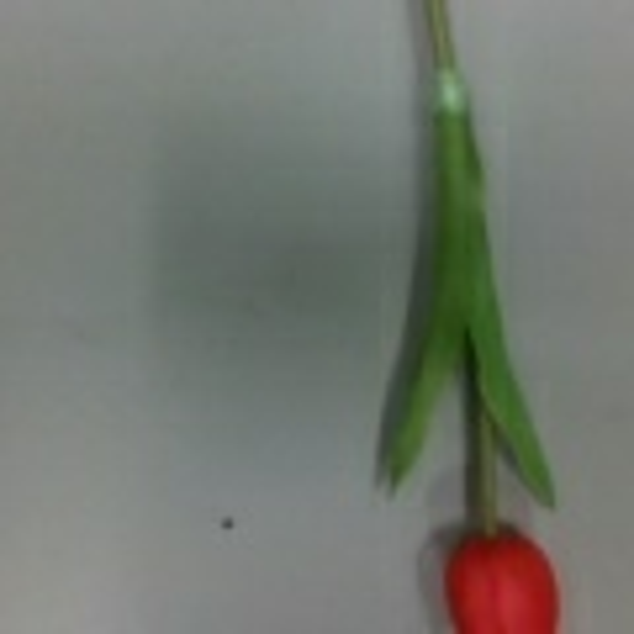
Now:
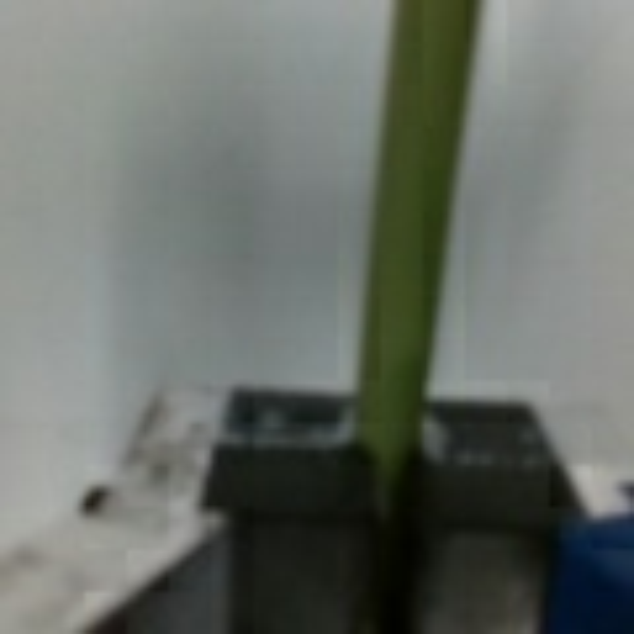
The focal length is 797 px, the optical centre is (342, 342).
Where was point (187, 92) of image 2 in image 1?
out of view
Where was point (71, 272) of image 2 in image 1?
[74, 169]
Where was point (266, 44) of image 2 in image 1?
out of view
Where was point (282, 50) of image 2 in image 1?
out of view
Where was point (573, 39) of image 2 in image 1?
out of view
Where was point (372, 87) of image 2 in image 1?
out of view
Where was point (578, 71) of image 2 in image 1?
out of view
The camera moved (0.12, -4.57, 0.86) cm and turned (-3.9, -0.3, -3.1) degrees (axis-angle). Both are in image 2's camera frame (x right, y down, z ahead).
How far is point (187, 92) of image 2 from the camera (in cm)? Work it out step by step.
Match in image 1: out of view, so can't triangulate
Depth by eye ≈ 18.3 cm
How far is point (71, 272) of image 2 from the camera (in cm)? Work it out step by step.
Match in image 1: (74, 169)
Lens distortion: small
With the camera's turn undone = (74, 169) rotated by (3.9, 0.3, 3.1) degrees = (85, 97)
Shift in y = 97 − 272 = -175 px
Pixels from centre = 97 − 342 = -245 px
Depth = (focal length × move down − pixels from centre × move ahead) / shift = (797 × (-4.57) − (-245) × 0.86) / (-175) = (-3642.29 − (-210.7)) / (-175) = -3431.59 / (-175) = 19.6 cm
